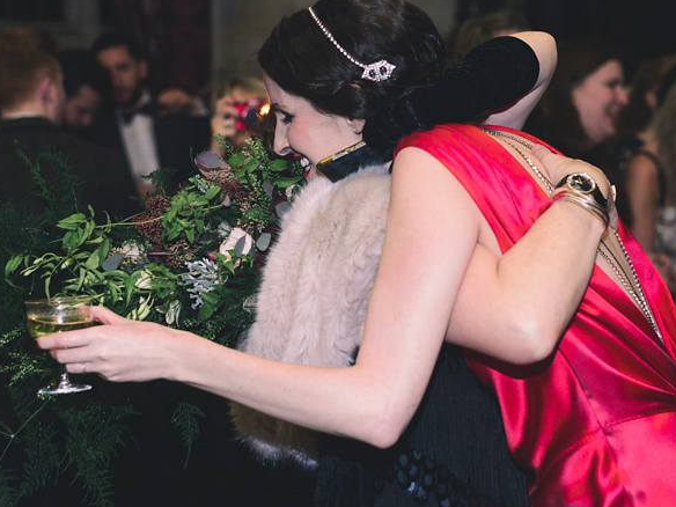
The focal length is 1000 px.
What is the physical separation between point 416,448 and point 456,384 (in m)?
0.11

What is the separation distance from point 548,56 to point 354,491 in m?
0.75

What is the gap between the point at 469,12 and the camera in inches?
246

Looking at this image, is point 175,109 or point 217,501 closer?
point 217,501

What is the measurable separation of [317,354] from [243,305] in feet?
0.96

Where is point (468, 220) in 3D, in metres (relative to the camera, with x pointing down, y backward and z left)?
(-0.04, -1.24, -0.16)

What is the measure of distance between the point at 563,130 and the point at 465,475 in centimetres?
186

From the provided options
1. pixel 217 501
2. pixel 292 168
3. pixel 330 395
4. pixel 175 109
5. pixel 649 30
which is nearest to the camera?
pixel 330 395

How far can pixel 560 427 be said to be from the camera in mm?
1347

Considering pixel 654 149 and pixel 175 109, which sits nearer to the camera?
pixel 654 149

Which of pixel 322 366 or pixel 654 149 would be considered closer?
pixel 322 366

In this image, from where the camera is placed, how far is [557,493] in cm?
135

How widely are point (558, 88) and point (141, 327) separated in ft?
7.24

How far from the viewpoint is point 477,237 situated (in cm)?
126

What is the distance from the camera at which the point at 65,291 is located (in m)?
1.60

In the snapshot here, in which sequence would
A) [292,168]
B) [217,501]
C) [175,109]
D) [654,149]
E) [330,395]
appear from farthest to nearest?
[175,109], [654,149], [217,501], [292,168], [330,395]

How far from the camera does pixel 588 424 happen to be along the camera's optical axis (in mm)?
1334

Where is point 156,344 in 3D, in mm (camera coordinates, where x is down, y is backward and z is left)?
(112, -1254, 224)

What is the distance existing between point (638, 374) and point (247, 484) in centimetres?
169

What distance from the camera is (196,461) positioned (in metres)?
3.41

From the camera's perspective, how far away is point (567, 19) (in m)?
7.97

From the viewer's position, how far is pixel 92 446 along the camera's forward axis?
164 centimetres

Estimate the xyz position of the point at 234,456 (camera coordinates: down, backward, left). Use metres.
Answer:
(0.57, -2.87, 0.29)
